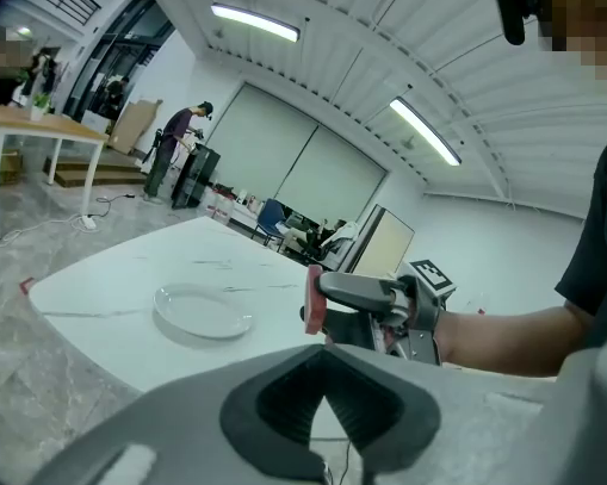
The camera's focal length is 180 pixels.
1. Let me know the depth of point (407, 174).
Roughly 356.1 centimetres.
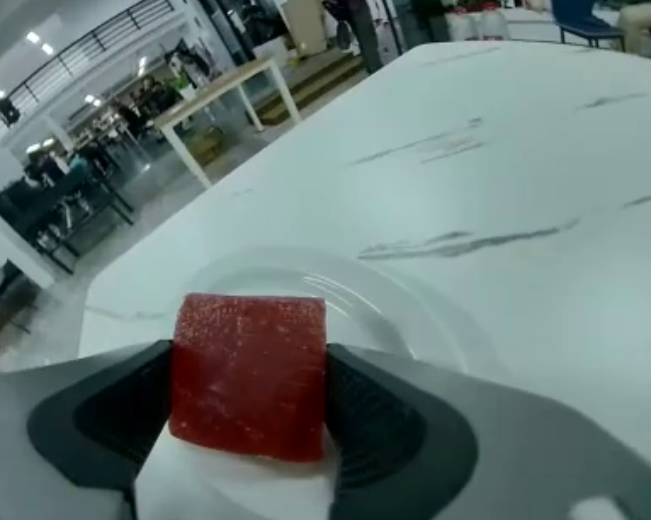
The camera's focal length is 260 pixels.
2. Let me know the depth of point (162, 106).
Roughly 406.0 centimetres.
